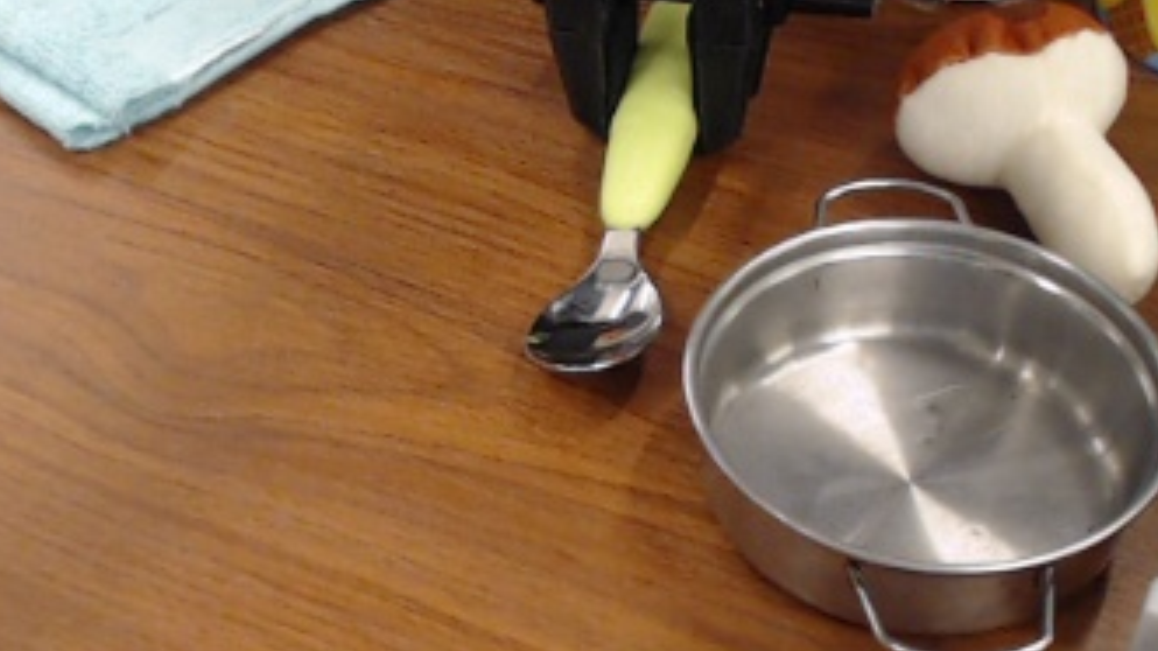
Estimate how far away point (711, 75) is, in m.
0.508
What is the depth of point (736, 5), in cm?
49.1
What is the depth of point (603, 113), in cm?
52.8
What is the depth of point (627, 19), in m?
0.533
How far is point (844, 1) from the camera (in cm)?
49.3
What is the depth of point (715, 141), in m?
0.524
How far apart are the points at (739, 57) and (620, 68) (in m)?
0.041
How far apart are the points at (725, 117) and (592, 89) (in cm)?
3.3
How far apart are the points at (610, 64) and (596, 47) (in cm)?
1.1
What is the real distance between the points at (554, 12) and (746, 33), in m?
0.047
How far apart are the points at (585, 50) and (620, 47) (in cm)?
1.9
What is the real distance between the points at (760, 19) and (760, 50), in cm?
0.9
